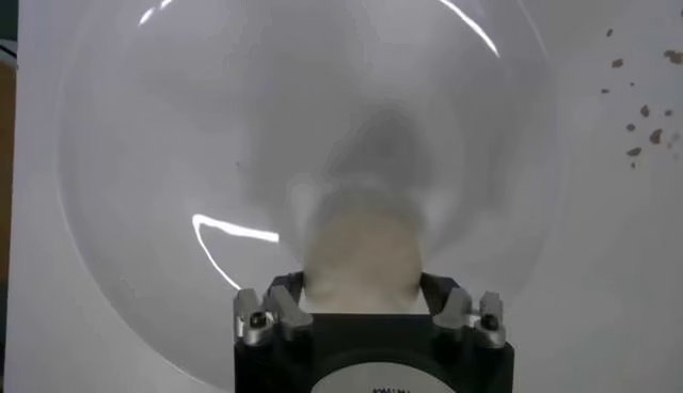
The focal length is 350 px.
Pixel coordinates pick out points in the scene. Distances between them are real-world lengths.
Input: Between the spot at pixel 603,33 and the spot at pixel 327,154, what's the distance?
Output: approx 8.4 inches
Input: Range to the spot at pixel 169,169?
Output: Maybe 9.1 inches.
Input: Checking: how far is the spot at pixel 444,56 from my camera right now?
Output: Its depth is about 9.2 inches.
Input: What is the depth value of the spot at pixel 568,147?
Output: 9.9 inches.
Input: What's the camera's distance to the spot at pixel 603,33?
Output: Somewhere near 9.6 inches.
